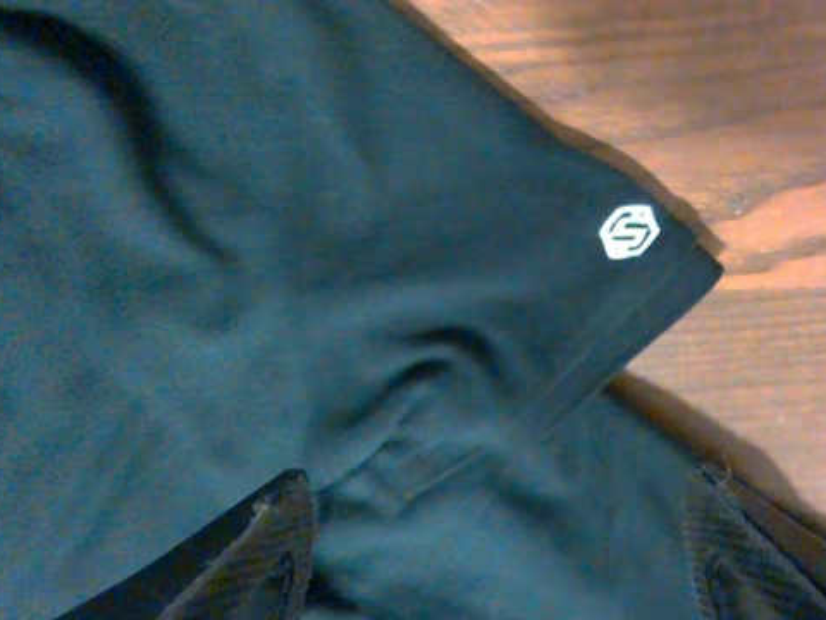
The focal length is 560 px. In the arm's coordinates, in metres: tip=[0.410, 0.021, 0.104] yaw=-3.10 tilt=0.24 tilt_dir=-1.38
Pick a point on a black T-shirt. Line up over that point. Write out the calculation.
Black T-shirt: at (286, 248)
Spot straight below the gripper: (506, 346)
Error right in the image ≈ -0.080 m
Error up in the image ≈ 0.035 m
Image right, in the arm's axes = (cos(yaw), sin(yaw)) = (cos(-3.10), sin(-3.10)) = (-0.999, -0.042)
Image up, in the arm's axes = (-sin(yaw), cos(yaw)) = (0.042, -0.999)
Move = error right × image right + error up × image up = -0.080 × (-0.999, -0.042) + 0.035 × (0.042, -0.999) = (0.081, -0.032) m
New position = tip + move = (0.410, 0.021) + (0.081, -0.032) = (0.491, -0.011) m
Length of the move = √(0.081² + (-0.032)²) = 0.087 m
Lined up before moving (within 0.02 m)? 0.087 ≥ 0.02, so no
